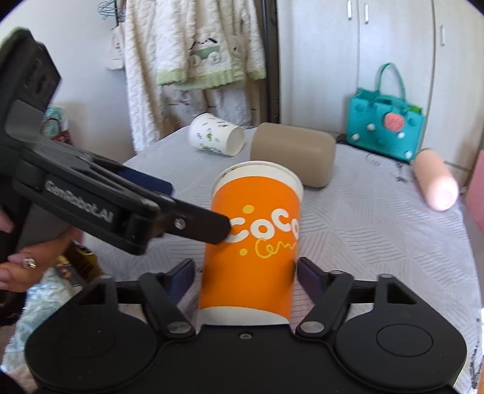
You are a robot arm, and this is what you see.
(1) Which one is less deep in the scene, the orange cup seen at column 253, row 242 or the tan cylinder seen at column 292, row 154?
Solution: The orange cup, it seems.
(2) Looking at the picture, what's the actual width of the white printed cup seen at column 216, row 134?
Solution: 60 millimetres or so.
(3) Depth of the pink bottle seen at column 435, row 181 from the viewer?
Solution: 234 millimetres or so.
